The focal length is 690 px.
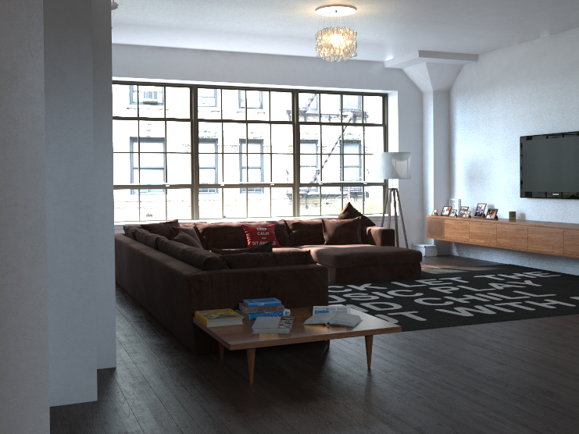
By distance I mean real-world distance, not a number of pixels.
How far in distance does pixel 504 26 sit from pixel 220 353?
18.3 ft

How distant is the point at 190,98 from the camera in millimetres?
9836

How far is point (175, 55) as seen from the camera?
9.37 metres

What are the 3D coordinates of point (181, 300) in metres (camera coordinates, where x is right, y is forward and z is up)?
(-0.74, 4.83, -0.58)

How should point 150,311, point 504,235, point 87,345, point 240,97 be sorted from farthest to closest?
1. point 240,97
2. point 504,235
3. point 150,311
4. point 87,345

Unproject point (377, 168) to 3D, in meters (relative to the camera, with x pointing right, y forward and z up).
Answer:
(1.30, 10.12, 0.71)

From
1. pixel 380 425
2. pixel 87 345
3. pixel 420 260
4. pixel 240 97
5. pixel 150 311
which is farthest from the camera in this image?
pixel 240 97

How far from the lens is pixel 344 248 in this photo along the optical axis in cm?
832

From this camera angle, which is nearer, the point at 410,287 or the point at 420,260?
the point at 410,287

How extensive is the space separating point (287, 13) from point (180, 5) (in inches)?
45.5

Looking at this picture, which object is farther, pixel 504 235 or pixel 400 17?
pixel 504 235

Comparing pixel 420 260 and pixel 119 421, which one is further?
pixel 420 260

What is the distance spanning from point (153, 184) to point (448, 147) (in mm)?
4523

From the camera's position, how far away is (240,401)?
12.3ft

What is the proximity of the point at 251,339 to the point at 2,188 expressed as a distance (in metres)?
1.95

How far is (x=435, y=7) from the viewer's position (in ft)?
23.6

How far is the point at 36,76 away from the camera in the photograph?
2404 mm

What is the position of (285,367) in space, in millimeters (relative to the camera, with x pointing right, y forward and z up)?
(-24, 4403, -947)

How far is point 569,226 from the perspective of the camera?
25.7ft

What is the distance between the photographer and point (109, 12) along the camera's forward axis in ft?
14.2

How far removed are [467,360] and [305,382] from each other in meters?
1.15

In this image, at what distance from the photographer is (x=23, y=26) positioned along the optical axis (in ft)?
7.81

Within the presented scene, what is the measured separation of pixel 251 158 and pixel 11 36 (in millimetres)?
7845
